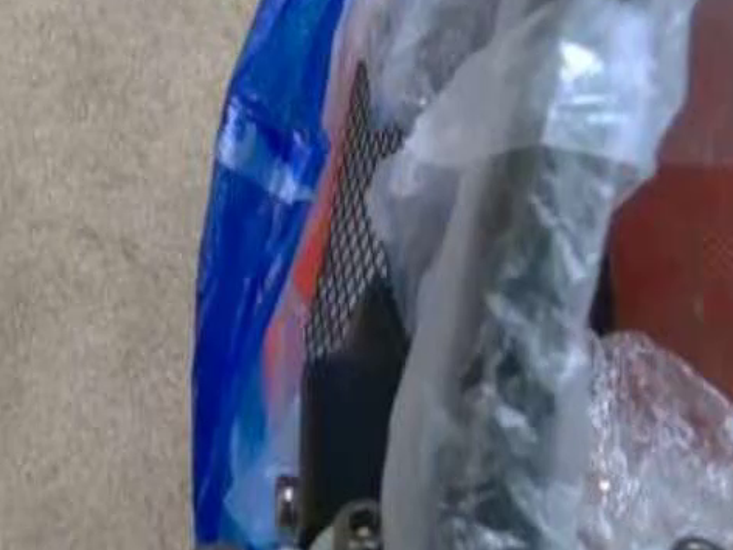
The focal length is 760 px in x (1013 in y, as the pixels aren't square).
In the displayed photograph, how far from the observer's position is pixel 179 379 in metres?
0.400

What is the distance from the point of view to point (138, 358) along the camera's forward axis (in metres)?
0.392

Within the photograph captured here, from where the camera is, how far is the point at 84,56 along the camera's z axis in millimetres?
400

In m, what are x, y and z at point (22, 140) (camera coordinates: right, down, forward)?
(-0.176, -0.051, 0.381)

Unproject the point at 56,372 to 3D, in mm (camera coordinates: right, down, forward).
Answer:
(-156, 37, 373)

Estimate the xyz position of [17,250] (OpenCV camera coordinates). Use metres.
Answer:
(-0.175, -0.009, 0.373)

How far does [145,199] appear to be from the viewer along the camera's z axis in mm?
404

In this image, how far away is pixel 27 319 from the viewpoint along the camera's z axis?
37.1 cm

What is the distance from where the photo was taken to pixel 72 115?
1.292ft

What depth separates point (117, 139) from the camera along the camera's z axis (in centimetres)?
40.2

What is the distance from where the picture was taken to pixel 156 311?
1.309 feet

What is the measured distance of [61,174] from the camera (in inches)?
15.24

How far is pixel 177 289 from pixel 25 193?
8.5 cm
